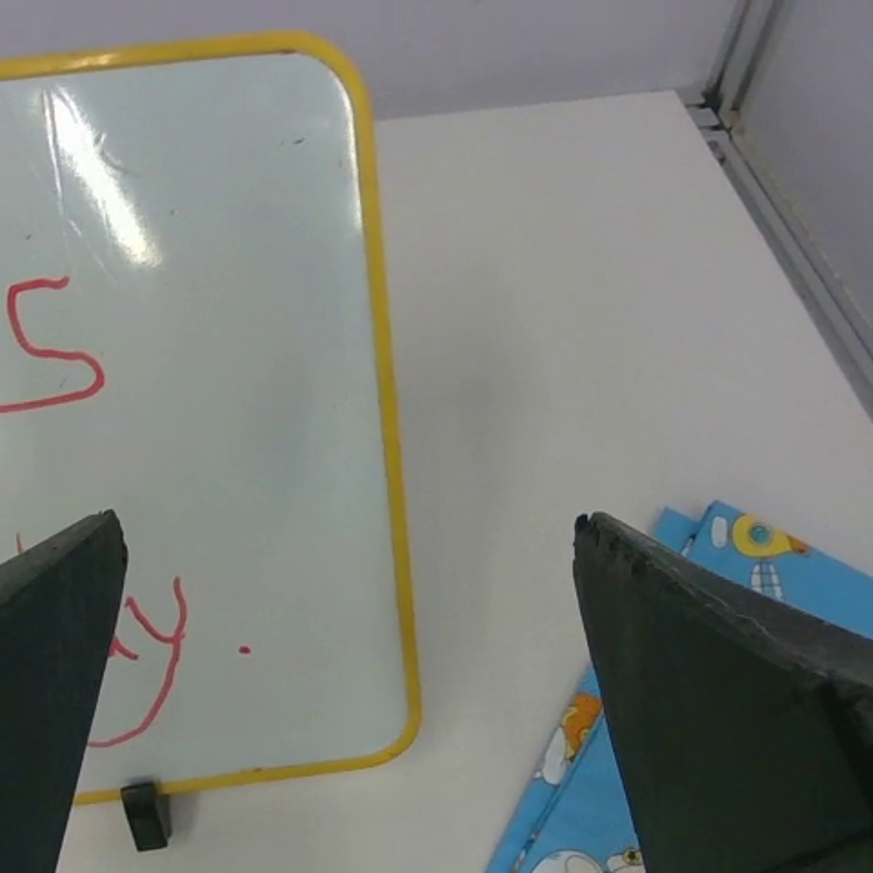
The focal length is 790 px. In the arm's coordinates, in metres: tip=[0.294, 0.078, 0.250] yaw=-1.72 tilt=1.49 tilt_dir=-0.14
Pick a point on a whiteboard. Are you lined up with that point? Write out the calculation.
Whiteboard: at (222, 237)
Where the gripper would land if lowered straight down: (380, 783)
Offset right in the image ≈ -0.043 m
Offset up in the image ≈ 0.126 m
Image right, in the arm's axes = (cos(yaw), sin(yaw)) = (cos(-1.72), sin(-1.72)) = (-0.149, -0.989)
Image up, in the arm's axes = (-sin(yaw), cos(yaw)) = (0.989, -0.149)
Move = offset right × image right + offset up × image up = -0.043 × (-0.149, -0.989) + 0.126 × (0.989, -0.149) = (0.131, 0.024) m
New position = tip + move = (0.294, 0.078) + (0.131, 0.024) = (0.425, 0.102) m
Length of the move = √(0.131² + 0.024²) = 0.133 m
Lined up (within 0.02 m)? 0.133 ≥ 0.02, so no
